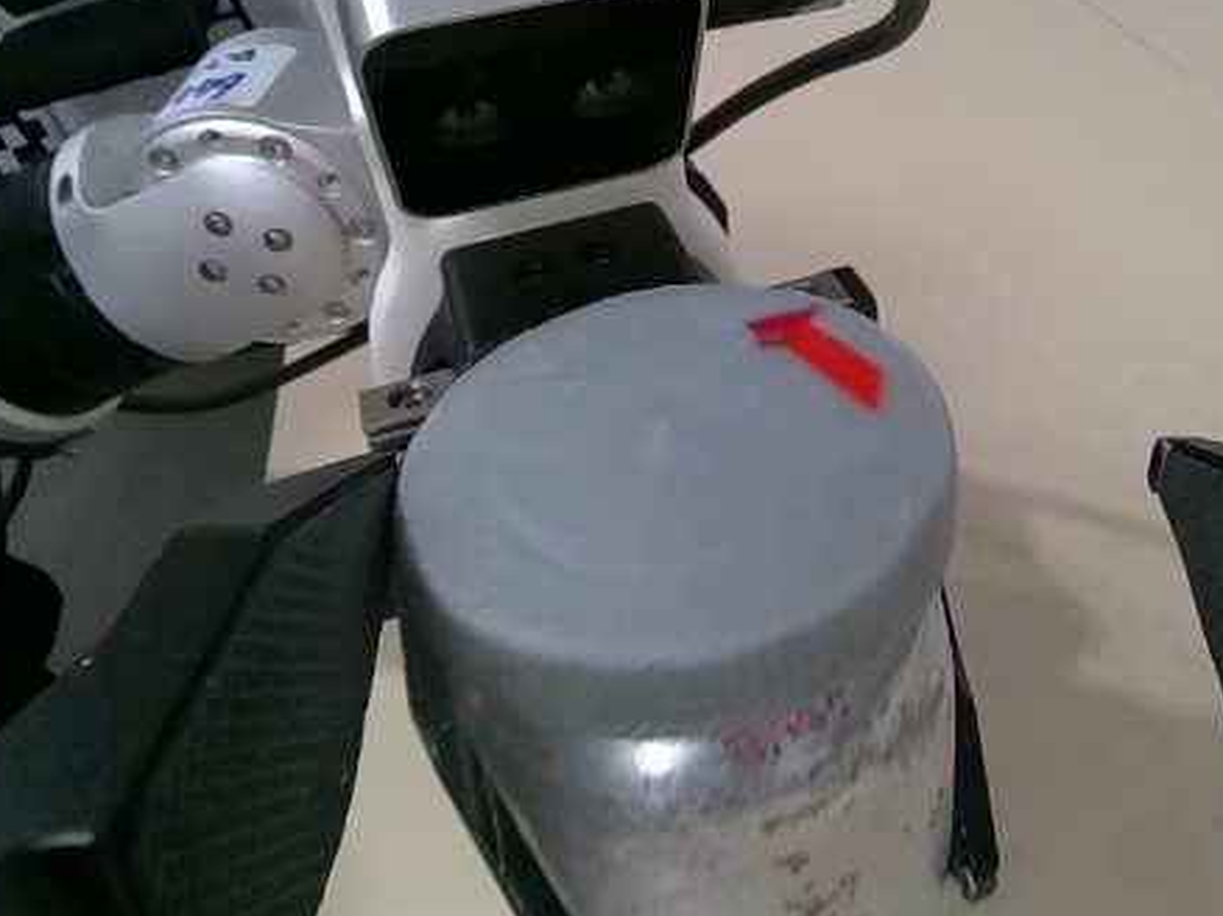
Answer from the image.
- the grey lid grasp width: 4.6cm
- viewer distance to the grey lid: 8.7cm
